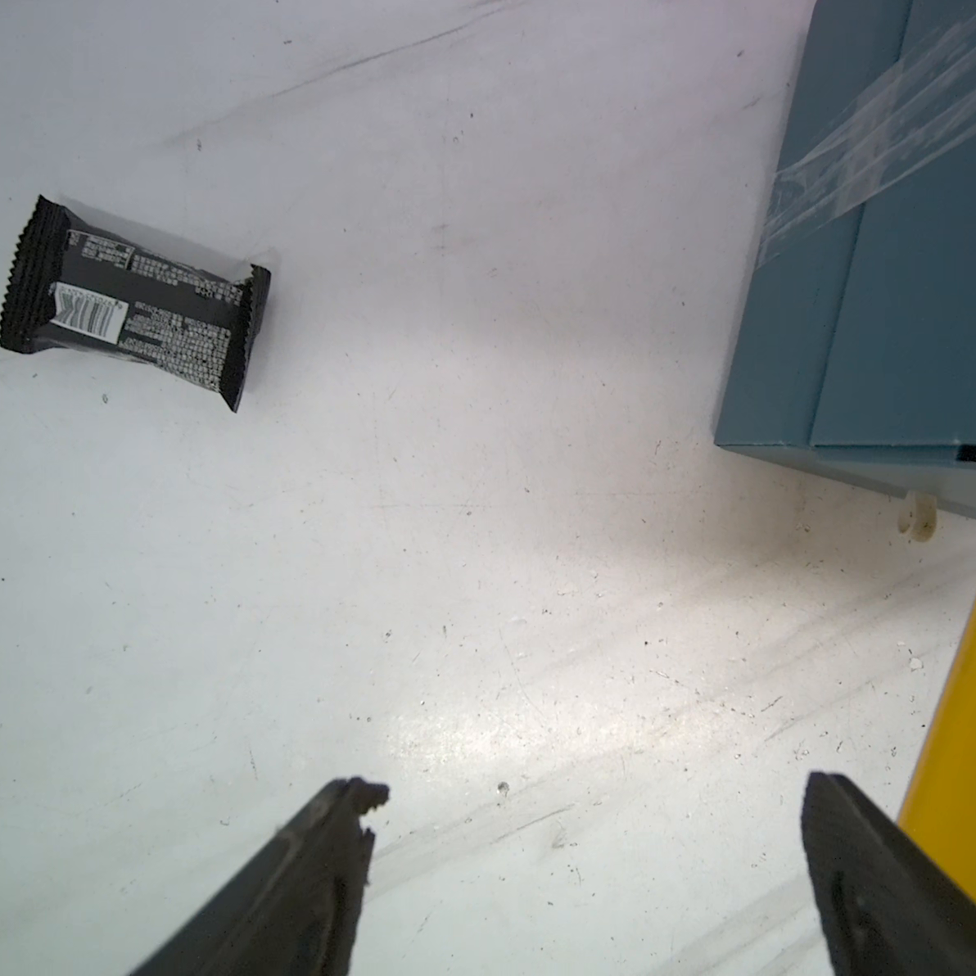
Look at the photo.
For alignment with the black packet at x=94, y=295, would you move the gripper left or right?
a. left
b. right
a. left
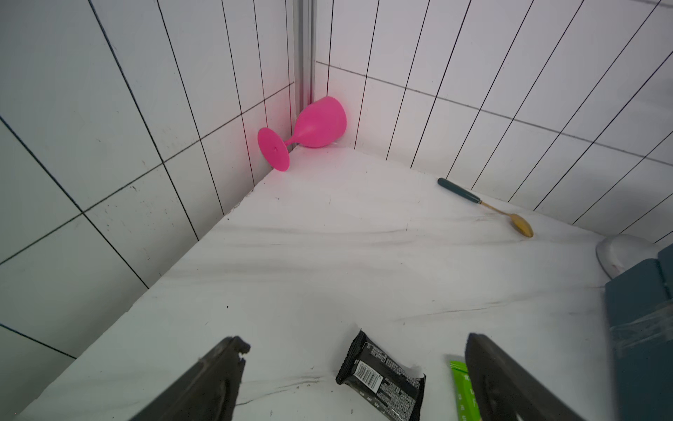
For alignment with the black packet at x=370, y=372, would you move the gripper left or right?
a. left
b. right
b. right
